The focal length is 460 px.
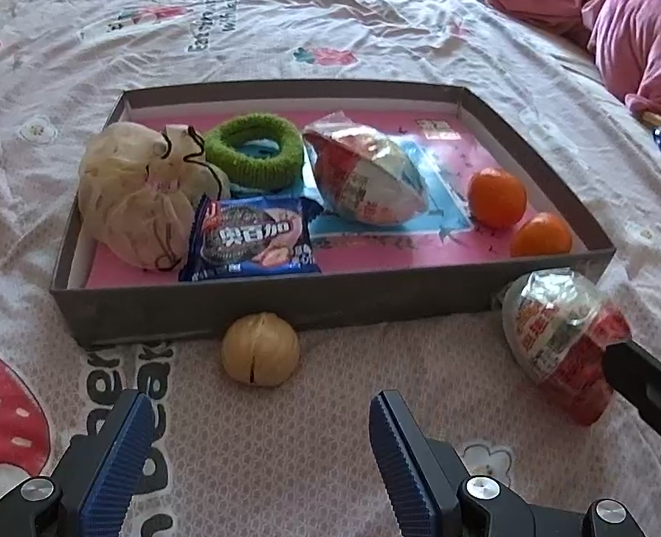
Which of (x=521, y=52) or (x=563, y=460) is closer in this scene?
(x=563, y=460)

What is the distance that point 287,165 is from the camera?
0.28 meters

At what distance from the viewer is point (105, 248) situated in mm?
223

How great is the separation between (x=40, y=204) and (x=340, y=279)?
211 millimetres

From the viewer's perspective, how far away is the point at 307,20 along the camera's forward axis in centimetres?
56.4

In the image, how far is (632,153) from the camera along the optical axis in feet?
1.34

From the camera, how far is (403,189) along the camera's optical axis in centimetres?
23.7

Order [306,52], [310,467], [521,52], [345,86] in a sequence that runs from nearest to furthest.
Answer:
[310,467]
[345,86]
[306,52]
[521,52]

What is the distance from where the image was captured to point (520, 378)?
20.8cm

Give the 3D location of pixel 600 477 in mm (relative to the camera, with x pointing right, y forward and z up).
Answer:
(134, 175, -97)

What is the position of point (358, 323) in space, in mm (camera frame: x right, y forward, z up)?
(14, 221, -27)

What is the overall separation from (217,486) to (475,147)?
1.048 ft

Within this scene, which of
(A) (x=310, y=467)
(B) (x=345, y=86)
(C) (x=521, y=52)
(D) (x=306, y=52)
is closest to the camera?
(A) (x=310, y=467)

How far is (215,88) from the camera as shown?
34.5cm

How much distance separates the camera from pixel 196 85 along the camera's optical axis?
0.34 metres

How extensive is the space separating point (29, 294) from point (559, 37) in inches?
40.03

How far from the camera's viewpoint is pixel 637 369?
130 millimetres

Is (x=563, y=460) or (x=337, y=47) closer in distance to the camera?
(x=563, y=460)

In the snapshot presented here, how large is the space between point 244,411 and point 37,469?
9.2cm

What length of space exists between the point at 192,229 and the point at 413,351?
12.3 cm

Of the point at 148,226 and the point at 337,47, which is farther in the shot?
the point at 337,47

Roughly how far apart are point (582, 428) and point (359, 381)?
0.12 meters

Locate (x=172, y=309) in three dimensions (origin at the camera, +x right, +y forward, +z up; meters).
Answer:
(-0.068, 0.187, -0.018)
